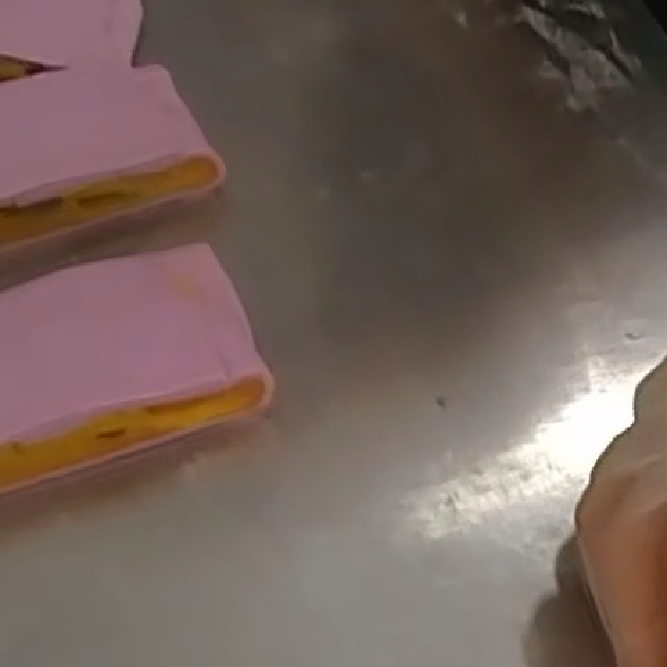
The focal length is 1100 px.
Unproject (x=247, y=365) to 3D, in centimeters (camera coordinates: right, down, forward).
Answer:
(-2.5, 0.9, 32.5)

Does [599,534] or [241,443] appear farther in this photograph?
[241,443]

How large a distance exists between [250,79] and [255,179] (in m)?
0.07

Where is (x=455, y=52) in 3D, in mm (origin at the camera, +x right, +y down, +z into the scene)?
(52, -120, 465)

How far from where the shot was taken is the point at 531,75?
452 mm

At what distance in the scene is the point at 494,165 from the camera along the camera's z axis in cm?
42.0

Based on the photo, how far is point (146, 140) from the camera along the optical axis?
38.7 centimetres

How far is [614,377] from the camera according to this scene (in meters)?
0.34

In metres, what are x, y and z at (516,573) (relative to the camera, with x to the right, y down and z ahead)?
(0.051, 0.067, 0.309)

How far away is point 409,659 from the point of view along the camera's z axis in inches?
11.69

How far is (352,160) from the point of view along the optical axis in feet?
1.37

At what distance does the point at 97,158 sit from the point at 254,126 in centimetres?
7.5

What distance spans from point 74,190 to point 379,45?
0.17 metres

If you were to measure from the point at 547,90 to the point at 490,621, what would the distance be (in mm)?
234

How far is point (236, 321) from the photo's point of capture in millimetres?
337

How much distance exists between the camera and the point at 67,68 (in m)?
0.41

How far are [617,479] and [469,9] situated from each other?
277 millimetres

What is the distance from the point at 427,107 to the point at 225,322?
0.16m

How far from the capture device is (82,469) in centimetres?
32.0
